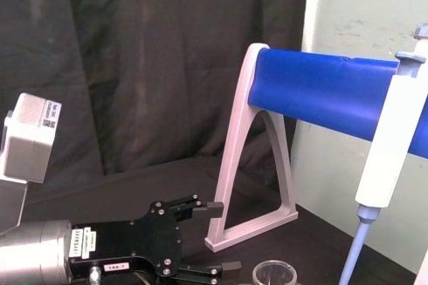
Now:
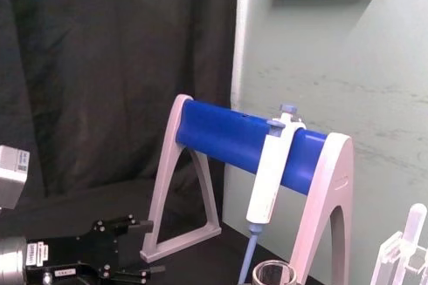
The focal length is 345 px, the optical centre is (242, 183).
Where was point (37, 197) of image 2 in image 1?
[94, 176]
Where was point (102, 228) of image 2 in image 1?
[161, 211]
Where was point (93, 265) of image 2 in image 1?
[150, 259]
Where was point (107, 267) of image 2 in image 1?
[167, 261]
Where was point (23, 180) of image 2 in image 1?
[49, 142]
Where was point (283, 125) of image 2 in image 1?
[422, 59]
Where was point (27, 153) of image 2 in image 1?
[58, 105]
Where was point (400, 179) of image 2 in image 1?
out of view
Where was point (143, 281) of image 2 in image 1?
[214, 281]
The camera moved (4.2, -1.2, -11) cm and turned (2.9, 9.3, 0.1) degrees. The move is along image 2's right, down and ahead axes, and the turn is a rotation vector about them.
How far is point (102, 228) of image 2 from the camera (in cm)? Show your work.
Match in image 1: (161, 211)
Lens distortion: small
With the camera's turn undone = (161, 211) rotated by (-2.9, -9.3, -0.1) degrees = (98, 231)
Parallax in x = 98 - 102 = -4 px, too small to triangulate
Depth ≈ 44.0 cm
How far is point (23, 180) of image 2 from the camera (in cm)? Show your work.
Match in image 1: (49, 142)
Lens distortion: small
With the camera's turn undone = (49, 142) rotated by (-2.9, -9.3, -0.1) degrees = (-31, 156)
Parallax in x = -31 - 23 = -54 px
Pixels from centre = -31 - 242 = -273 px
Depth = (focal length * move right - pixels from centre * move ahead) / parallax = (345 * 4.2 - (-273) * (-11)) / (-54) = (1449 - 3003) / (-54) = -1554 / (-54) = 28.8 cm
